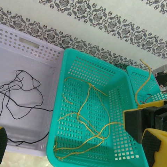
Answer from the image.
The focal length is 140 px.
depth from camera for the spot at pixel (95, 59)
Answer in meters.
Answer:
That's 0.489 meters.
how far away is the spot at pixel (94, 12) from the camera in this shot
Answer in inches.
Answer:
Around 17.5 inches.
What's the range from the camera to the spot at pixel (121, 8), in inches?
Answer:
17.3 inches or so.
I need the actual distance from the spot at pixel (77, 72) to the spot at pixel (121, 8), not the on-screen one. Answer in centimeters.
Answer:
The distance is about 25.2 centimeters.
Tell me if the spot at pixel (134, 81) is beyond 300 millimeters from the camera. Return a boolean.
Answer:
True
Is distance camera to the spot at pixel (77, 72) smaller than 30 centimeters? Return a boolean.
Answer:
False
